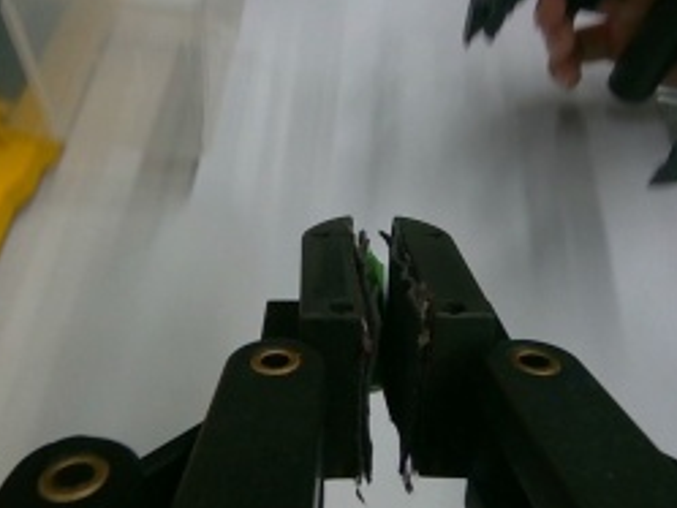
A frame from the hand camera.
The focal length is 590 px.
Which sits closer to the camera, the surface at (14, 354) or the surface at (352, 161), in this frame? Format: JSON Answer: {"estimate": "surface at (14, 354)"}
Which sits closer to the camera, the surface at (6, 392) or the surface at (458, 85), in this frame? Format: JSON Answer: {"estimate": "surface at (6, 392)"}
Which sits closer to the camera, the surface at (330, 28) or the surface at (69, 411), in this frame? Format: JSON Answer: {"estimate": "surface at (69, 411)"}
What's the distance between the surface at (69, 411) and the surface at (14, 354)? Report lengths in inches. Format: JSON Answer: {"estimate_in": 1.4}
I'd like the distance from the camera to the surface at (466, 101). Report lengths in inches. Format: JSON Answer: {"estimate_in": 13.3}
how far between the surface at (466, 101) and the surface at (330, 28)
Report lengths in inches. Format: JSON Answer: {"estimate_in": 3.7}
